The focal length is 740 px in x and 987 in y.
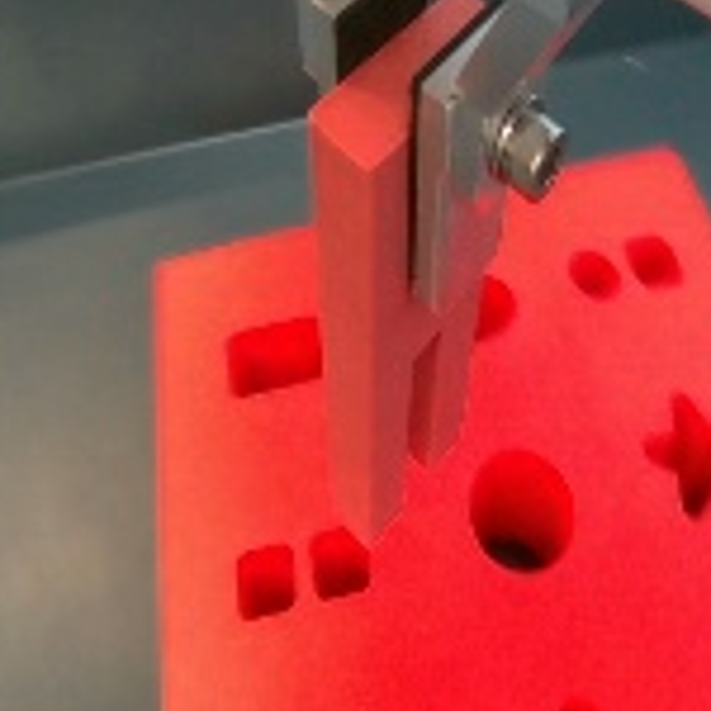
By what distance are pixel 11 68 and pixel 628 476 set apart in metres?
0.33

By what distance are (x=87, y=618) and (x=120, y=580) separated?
16 mm

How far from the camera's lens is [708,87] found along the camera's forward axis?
41.6cm

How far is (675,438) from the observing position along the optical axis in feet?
0.89

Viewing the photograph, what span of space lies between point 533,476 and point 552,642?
1.94 inches

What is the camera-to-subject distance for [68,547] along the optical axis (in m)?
0.30

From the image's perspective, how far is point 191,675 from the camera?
0.743 feet

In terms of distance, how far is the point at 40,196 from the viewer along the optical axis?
40.3cm

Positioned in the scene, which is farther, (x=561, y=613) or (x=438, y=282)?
(x=561, y=613)

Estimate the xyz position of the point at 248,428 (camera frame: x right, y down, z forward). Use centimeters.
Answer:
(-3.8, 2.0, 26.7)

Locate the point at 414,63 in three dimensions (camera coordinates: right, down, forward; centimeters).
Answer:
(1.0, -3.7, 12.6)

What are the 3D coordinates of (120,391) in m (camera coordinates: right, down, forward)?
(-0.107, 0.012, 0.339)

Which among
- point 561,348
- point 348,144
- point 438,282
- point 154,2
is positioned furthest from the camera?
point 154,2

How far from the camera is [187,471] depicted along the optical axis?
10.25 inches

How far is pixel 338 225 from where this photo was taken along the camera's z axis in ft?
0.43

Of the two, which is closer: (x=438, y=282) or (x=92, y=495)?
(x=438, y=282)

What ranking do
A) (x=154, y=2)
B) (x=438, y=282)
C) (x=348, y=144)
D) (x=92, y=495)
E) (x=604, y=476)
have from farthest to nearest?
(x=154, y=2) > (x=92, y=495) > (x=604, y=476) > (x=438, y=282) > (x=348, y=144)

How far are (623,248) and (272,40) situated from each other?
20.5cm

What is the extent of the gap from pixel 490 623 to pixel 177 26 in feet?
0.92

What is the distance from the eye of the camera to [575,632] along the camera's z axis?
225 millimetres

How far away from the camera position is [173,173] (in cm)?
40.6

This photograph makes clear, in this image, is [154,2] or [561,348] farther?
[154,2]

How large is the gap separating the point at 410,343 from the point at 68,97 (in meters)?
0.31
